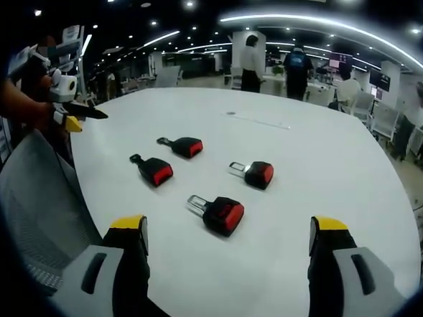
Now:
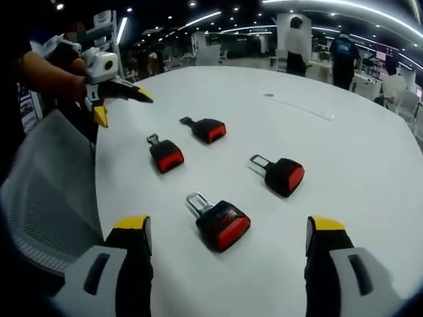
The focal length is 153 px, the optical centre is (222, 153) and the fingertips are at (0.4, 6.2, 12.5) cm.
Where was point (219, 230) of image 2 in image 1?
[224, 216]
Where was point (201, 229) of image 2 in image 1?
[207, 221]
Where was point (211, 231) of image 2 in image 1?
[217, 220]
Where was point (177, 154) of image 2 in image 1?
[167, 168]
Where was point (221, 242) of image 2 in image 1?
[228, 225]
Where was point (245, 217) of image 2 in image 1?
[241, 205]
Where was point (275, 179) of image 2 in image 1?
[253, 177]
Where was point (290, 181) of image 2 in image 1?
[265, 176]
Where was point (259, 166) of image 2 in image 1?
[237, 170]
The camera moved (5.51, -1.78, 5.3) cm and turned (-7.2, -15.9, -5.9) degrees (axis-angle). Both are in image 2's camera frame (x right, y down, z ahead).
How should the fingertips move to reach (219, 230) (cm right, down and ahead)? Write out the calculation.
Same point in image 1: (224, 216)
Lens distortion: small
Corrected for the turn = (224, 216) rotated by (7.2, 15.9, 5.9) degrees = (261, 198)
Shift in x = 261 - 219 = 42 px
Pixels from centre = 261 - 222 = 39 px
Depth = (focal length * move right - pixels from centre * move ahead) / shift = (153 * 5.51 - 39 * 5.3) / 42 = (843.03 - 206.7) / 42 = 636.33 / 42 = 15.2 cm
Right of the camera: about -0.3 cm
Down from the camera: about 8.4 cm
From the fingertips = (right, down, depth) - fingertips = (-0.3, 8.4, 15.2) - (0.4, 6.2, 12.5) = (-0.7, 2.2, 2.7) cm
Would closing now pinch that exact spot? no
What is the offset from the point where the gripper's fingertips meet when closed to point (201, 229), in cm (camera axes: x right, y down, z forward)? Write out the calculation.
Same point in image 1: (207, 221)
Lens distortion: small
Corrected for the turn = (207, 221) rotated by (7.2, 15.9, 5.9) degrees = (244, 200)
Shift in x = 244 - 201 = 43 px
Pixels from centre = 244 - 222 = 22 px
Depth = (focal length * move right - pixels from centre * move ahead) / shift = (153 * 5.51 - 22 * 5.3) / 43 = (843.03 - 116.6) / 43 = 726.43 / 43 = 16.9 cm
Right of the camera: about -2.6 cm
Down from the camera: about 9.3 cm
From the fingertips = (right, down, depth) - fingertips = (-2.6, 9.3, 16.9) - (0.4, 6.2, 12.5) = (-3.0, 3.1, 4.4) cm
Would closing now pinch that exact spot? no
